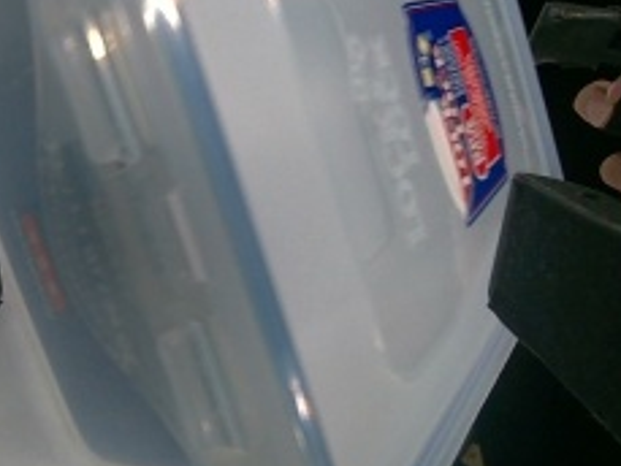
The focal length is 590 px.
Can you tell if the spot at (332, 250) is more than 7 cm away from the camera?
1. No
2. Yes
2.
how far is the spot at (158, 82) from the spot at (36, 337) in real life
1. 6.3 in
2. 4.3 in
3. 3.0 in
3.
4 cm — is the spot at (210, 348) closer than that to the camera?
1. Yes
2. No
2.
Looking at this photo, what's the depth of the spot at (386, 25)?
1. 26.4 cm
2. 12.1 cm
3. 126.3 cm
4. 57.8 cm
2.
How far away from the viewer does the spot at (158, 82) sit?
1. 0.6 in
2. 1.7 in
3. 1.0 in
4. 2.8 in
4.
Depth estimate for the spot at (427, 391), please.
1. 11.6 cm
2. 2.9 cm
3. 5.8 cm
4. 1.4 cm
1.
